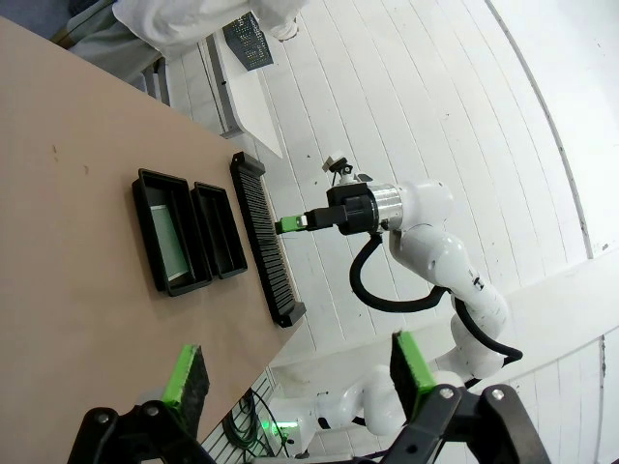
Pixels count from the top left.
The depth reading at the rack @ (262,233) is 0.9 m.
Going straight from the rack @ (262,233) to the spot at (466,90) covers 1.8 m.
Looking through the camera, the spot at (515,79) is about 1.8 m away.
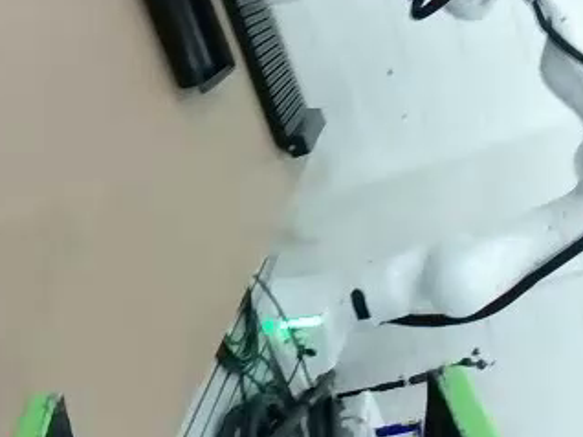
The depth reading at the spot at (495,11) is 2.0 m.
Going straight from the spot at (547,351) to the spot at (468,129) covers 0.9 m.
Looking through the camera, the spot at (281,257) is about 2.4 m away.
